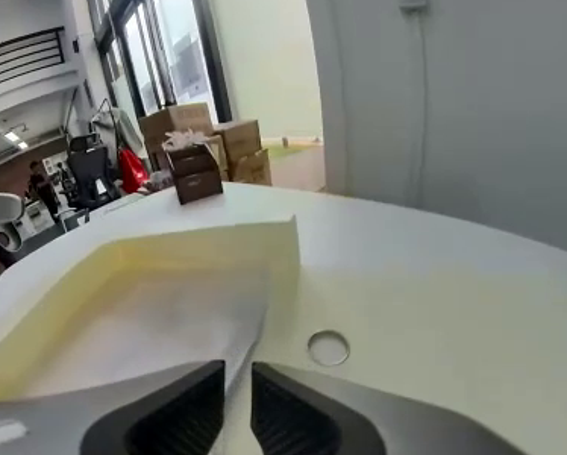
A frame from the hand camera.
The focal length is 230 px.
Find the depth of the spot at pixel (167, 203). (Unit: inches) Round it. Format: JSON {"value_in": 19}
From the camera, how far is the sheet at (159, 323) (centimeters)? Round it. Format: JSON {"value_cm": 18}
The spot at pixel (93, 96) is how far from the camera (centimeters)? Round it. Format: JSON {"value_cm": 248}
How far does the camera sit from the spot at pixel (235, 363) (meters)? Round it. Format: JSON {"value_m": 0.14}
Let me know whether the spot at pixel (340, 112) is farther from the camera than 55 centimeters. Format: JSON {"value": true}
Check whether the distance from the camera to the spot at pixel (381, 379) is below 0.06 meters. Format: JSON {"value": false}
